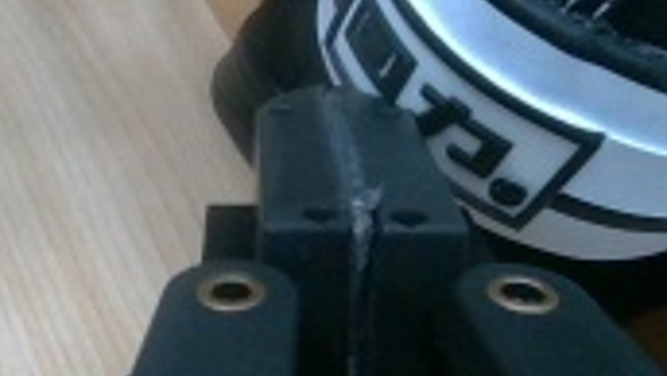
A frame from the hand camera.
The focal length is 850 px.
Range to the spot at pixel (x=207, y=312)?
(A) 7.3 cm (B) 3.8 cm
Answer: A
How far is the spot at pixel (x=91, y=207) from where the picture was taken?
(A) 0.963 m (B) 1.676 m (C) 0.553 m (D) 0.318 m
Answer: D
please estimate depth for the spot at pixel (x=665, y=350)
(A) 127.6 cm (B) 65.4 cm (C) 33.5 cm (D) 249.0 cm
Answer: C
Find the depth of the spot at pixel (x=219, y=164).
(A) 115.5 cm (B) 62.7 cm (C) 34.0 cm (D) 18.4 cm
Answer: C
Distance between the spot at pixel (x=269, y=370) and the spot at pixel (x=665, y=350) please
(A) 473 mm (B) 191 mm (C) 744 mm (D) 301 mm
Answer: D
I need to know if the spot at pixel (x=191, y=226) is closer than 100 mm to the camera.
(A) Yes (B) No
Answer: B
